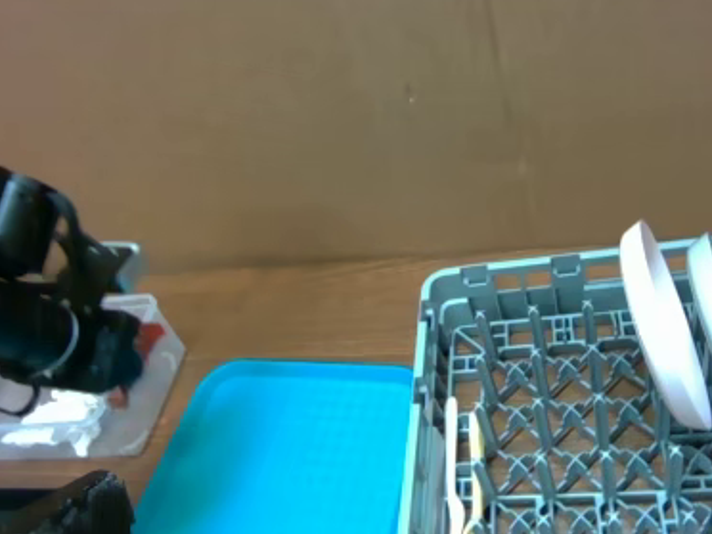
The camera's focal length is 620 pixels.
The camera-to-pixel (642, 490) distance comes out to 20.5 inches.
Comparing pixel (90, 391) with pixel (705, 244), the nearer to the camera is pixel (705, 244).
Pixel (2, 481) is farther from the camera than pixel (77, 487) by 28.4 inches.
